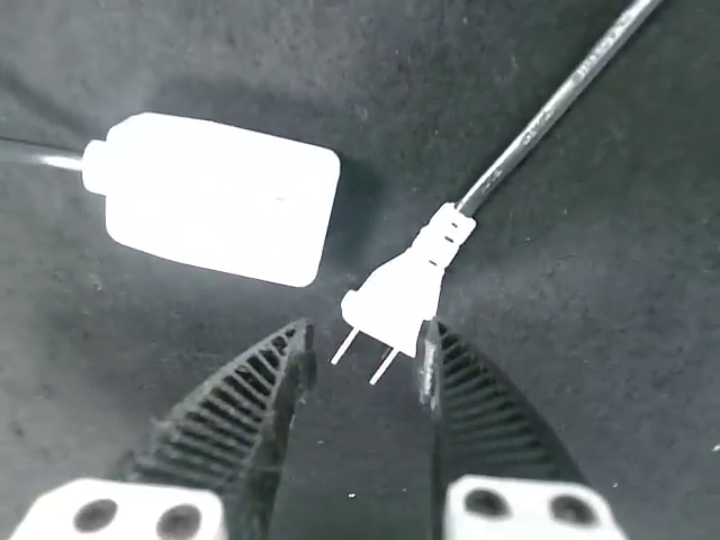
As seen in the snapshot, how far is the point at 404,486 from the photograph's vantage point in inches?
7.01

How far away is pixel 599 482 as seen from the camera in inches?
6.71

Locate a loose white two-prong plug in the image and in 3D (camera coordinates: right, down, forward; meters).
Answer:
(404,294), at (0.014, 0.008, 0.136)

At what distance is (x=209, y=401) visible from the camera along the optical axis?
98 mm

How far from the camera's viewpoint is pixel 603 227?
129mm

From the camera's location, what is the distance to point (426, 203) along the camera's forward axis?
0.129 metres

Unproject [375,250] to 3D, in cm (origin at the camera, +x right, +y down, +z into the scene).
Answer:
(0.6, -0.3, 13.6)

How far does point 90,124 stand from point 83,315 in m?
0.059

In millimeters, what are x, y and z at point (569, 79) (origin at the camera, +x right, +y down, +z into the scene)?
(48, -41, 114)

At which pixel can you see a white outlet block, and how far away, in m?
(215, 215), 0.113 m

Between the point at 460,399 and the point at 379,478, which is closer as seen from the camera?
the point at 460,399

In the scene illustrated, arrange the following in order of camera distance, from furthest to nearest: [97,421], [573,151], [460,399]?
[97,421], [573,151], [460,399]

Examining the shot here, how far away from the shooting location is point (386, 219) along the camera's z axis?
0.132 metres

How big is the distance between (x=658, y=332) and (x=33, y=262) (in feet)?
0.581

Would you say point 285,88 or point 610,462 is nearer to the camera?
point 285,88

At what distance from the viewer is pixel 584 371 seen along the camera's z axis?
150 millimetres

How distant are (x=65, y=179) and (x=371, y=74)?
3.29 inches

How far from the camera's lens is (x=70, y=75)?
4.78 inches

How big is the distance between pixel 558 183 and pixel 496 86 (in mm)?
29
